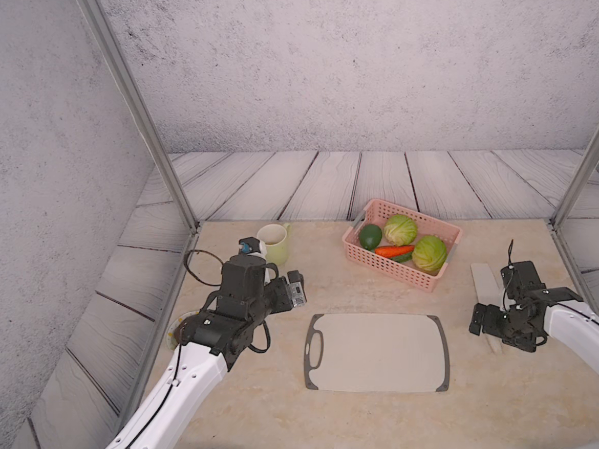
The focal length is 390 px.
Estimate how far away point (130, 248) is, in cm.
94.7
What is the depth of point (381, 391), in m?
0.88
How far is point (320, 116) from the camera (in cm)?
100.1
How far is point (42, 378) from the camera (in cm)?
67.3
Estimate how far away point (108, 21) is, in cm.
82.5
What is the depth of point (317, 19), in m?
0.84
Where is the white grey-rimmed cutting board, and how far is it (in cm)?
(405, 352), 94.7 cm
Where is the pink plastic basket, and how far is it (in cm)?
(375, 212), 121.6 cm
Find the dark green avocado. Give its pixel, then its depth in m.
(369, 237), 1.149 m
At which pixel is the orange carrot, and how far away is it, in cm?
(385, 252), 112.8 cm
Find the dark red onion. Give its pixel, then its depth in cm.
(178, 331), 91.9 cm
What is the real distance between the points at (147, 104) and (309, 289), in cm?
62.7
